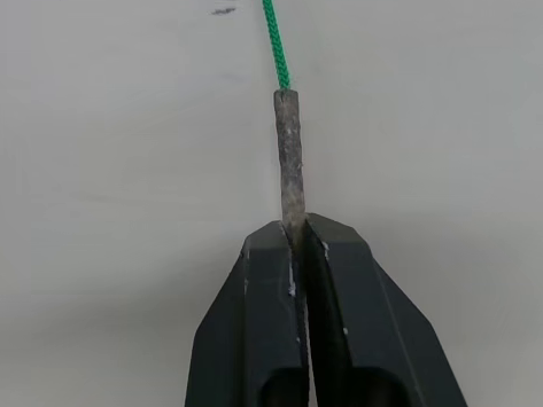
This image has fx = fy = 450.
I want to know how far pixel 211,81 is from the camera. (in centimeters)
Maybe 10.9cm.
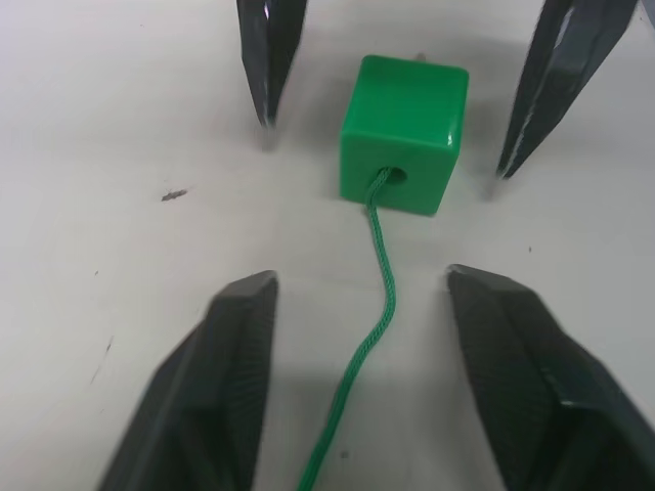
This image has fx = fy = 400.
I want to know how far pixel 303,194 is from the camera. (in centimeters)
Maybe 13.0cm.
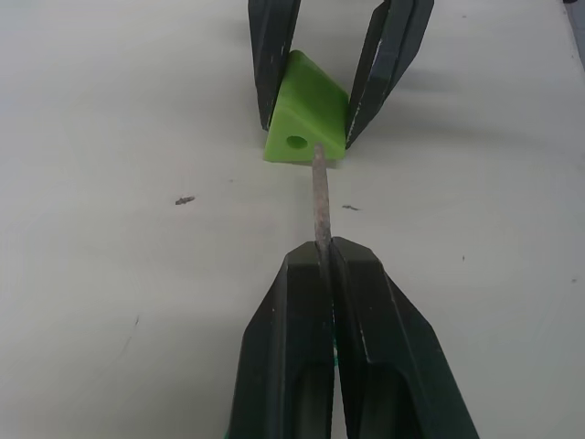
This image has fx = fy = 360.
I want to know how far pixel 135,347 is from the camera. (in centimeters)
Maybe 11.8cm.
